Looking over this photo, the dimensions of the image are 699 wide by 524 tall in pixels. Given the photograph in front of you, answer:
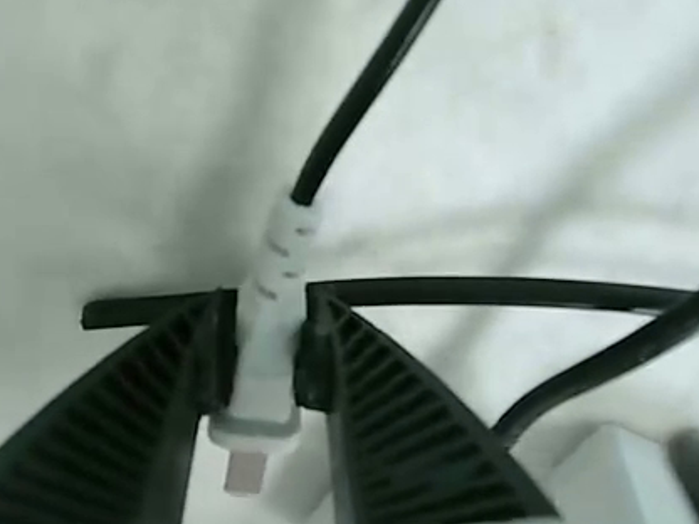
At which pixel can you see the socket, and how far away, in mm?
(612, 486), 158 mm

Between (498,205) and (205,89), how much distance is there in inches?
2.15

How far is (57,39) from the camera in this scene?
0.378ft

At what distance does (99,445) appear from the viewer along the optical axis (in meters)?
0.095

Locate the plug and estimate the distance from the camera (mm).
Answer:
(249, 410), 130 mm

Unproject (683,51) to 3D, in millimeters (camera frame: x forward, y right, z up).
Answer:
(122, 51, 33)

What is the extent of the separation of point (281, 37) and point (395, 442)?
0.205 feet

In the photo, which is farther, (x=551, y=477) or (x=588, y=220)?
(x=551, y=477)

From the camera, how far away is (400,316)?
151 mm

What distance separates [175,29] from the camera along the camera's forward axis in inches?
4.54

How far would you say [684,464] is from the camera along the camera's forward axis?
0.169 metres

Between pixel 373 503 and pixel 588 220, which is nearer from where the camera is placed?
pixel 373 503

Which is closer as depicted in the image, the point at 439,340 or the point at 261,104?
the point at 261,104

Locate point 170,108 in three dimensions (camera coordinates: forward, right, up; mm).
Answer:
(123, -30, 25)

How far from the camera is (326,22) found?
0.116 meters

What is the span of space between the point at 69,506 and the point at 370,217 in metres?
0.072

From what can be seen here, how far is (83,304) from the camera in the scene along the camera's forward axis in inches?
5.74

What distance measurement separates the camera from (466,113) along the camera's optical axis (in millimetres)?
126

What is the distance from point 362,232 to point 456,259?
18 millimetres
